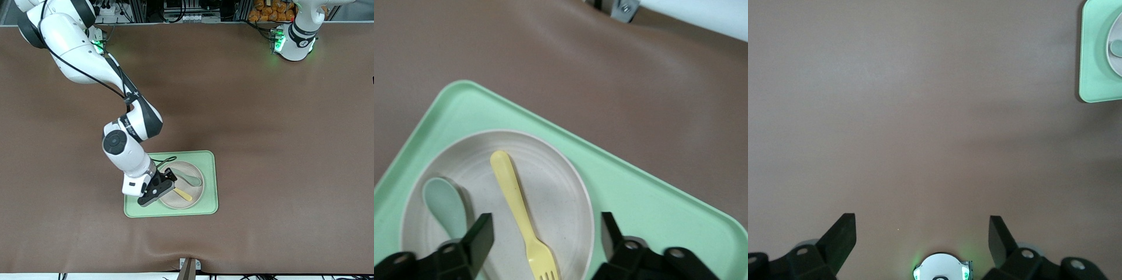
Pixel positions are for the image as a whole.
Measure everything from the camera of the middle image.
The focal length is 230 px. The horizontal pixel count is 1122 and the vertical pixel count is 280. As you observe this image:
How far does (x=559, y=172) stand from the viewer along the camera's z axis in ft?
0.802

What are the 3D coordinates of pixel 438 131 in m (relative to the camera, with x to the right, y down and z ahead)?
(-0.151, -0.012, 0.275)

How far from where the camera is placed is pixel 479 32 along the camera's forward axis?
0.308 meters

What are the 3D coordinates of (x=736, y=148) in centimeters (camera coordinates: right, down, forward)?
(18.8, 0.8, 24.2)

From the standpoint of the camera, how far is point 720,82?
0.260 metres

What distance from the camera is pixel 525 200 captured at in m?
0.242

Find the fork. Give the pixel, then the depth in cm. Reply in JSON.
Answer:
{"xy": [520, 212], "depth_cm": 23.5}

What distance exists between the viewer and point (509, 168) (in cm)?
24.5

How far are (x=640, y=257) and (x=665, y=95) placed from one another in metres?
0.211

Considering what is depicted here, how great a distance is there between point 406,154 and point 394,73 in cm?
12.5

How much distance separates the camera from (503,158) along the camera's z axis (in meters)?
0.246

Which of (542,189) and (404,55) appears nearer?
(542,189)

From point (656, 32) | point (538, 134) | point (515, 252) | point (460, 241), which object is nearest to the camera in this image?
point (460, 241)

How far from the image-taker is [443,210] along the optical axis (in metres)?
0.235

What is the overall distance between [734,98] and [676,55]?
8.2cm

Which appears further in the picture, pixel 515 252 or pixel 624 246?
pixel 515 252

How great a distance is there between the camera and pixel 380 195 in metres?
0.255

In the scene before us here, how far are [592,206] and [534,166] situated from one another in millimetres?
76

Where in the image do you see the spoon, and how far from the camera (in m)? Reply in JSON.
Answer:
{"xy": [446, 205], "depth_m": 0.235}
